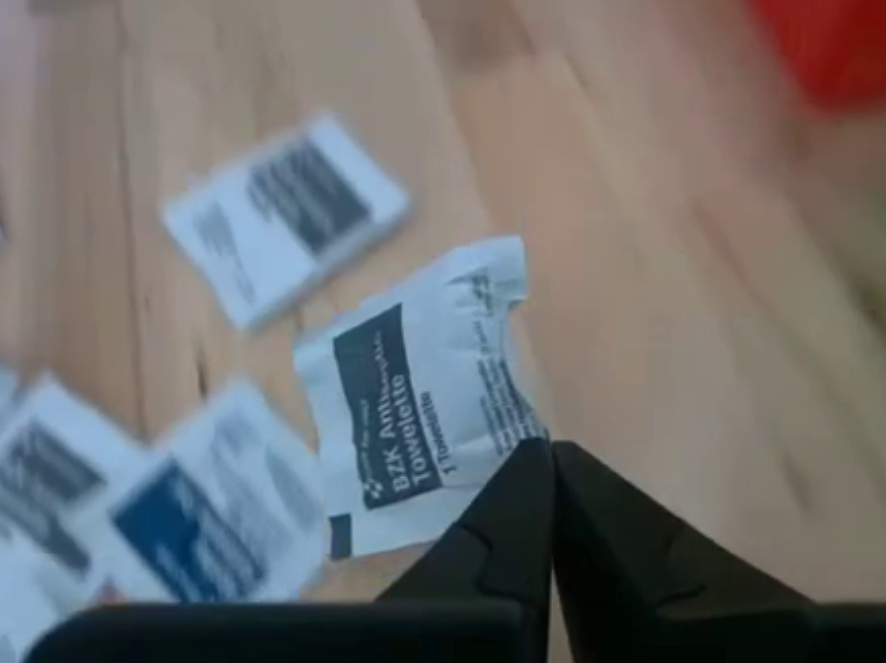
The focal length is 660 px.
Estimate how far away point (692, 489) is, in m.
0.142
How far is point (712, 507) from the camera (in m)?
0.140
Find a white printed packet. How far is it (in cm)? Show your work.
Location: (305, 201)
Edge pixels: (202, 273), (368, 157)
Apparent size = √((368 − 202)² + (273 − 157)²) = 203 px
Physical size ≈ 5.6 cm
Depth = focal length × physical size / apparent size = 660 × 5.6 / 203 = 18.2 cm
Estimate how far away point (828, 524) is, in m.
0.136
